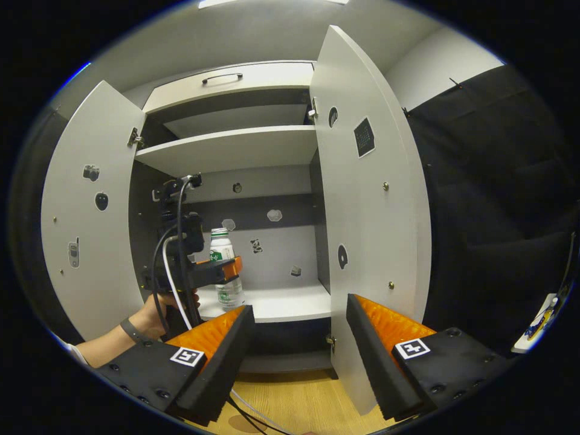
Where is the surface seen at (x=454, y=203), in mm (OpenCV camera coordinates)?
(823, -88, 707)

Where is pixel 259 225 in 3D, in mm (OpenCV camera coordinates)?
(-107, 32, 670)

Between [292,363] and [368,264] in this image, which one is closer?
[368,264]

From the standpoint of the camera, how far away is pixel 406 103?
4.173 feet

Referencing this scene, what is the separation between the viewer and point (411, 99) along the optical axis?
119.9cm

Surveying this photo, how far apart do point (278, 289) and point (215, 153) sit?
19.40 inches

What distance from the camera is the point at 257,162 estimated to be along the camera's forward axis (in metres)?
0.586

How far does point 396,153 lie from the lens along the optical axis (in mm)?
122

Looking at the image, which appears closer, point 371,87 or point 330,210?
point 371,87

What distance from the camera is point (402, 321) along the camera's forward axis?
8.8 cm

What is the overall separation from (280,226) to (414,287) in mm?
581

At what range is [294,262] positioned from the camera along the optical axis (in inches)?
26.41

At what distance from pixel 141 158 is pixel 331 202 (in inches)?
19.17

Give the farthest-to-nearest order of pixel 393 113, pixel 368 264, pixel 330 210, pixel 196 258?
pixel 196 258 > pixel 330 210 > pixel 368 264 > pixel 393 113

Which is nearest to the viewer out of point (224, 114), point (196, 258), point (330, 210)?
point (330, 210)

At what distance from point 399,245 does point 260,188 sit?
23.40 inches

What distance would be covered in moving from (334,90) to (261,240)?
56.3cm

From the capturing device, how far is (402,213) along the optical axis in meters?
0.126

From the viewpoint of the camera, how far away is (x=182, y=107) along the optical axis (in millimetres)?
389

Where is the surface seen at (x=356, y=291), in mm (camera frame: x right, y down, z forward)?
(86, 109, 223)

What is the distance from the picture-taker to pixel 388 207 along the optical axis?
144 mm

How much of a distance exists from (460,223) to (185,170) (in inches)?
47.46

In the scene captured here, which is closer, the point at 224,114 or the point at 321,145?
the point at 321,145
